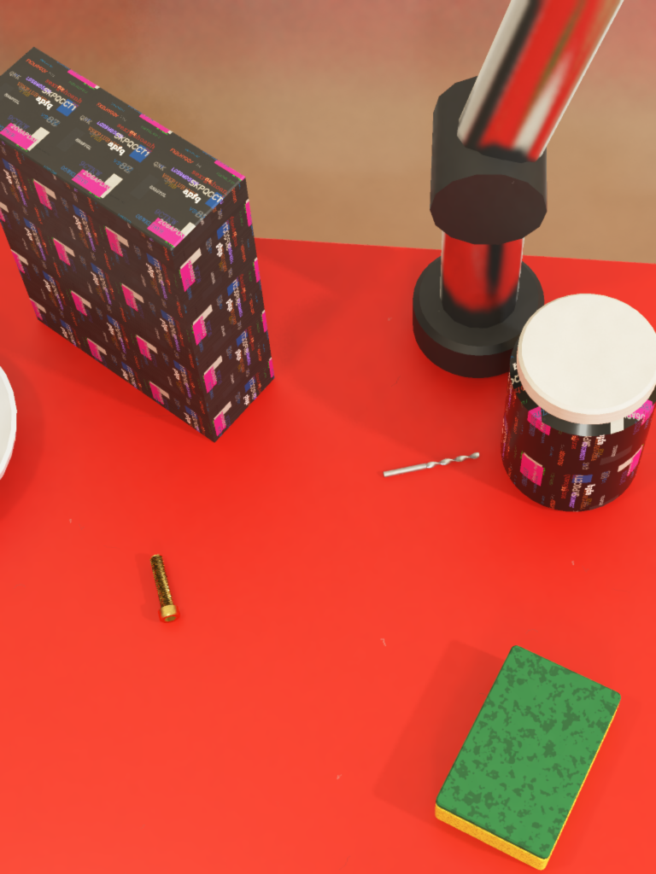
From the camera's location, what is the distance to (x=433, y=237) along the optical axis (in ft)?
3.884

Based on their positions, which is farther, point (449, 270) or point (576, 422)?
point (449, 270)

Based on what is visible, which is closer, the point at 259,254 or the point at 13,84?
the point at 13,84

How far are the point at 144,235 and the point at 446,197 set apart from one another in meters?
0.162

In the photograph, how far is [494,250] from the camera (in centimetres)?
86.8

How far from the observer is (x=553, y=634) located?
34.53 inches

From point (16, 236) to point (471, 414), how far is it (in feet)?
0.977

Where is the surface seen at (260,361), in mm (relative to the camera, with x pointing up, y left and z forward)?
(46, 42, 935)

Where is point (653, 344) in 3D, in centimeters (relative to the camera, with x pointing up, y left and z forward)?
(5.0, -17.7, 82.9)

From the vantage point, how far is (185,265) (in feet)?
2.596

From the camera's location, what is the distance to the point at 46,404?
3.173ft

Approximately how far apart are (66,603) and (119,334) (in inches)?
6.43

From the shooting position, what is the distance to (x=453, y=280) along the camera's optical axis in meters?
0.908

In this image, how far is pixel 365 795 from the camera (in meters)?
0.837

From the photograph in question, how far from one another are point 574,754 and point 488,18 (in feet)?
1.531

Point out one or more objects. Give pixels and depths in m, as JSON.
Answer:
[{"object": "bolt", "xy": [163, 591], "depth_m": 0.891}]

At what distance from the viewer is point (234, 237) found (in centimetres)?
81.8
